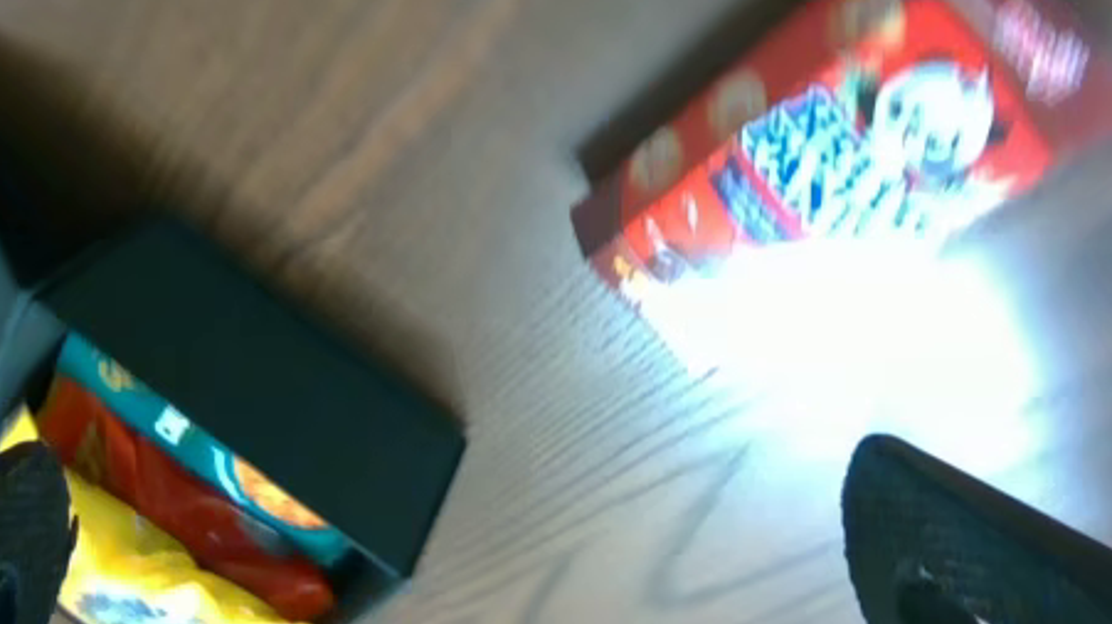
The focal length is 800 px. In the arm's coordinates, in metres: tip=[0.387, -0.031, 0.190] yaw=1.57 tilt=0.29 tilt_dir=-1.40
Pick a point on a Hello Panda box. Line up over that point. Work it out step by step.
Hello Panda box: at (925, 90)
Where the gripper would land: (622, 44)
Error right in the image ≈ 0.082 m
Error up in the image ≈ 0.007 m, after correcting for the viewing angle (in raw pixels, the point is below the landing spot)
Image right, in the arm's axes = (cos(yaw), sin(yaw)) = (cos(1.57), sin(1.57)) = (0.001, 1.000)
Image up, in the arm's axes = (-sin(yaw), cos(yaw)) = (-1.000, 0.001)
Move = error right * image right + error up * image up = 0.082 * (0.001, 1.000) + 0.007 * (-1.000, 0.001) = (-0.007, 0.082) m
New position = tip + move = (0.387, -0.031) + (-0.007, 0.082) = (0.380, 0.051) m
Distance to move = sqrt((-0.007)^2 + 0.082^2) = 0.082 m
Lined up to begin with (within 0.02 m)? 0.082 >= 0.02, so no
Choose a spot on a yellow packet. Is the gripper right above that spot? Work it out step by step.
Yellow packet: at (159, 605)
Where the gripper would land: (622, 44)
Error right in the image ≈ -0.169 m
Error up in the image ≈ -0.248 m
Image right, in the arm's axes = (cos(yaw), sin(yaw)) = (cos(1.57), sin(1.57)) = (0.001, 1.000)
Image up, in the arm's axes = (-sin(yaw), cos(yaw)) = (-1.000, 0.001)
Move = error right * image right + error up * image up = -0.169 * (0.001, 1.000) + (-0.248) * (-1.000, 0.001) = (0.248, -0.169) m
New position = tip + move = (0.387, -0.031) + (0.248, -0.169) = (0.635, -0.200) m
Distance to move = sqrt(0.248^2 + (-0.169)^2) = 0.300 m
Lined up (within 0.02 m)? 0.300 >= 0.02, so no
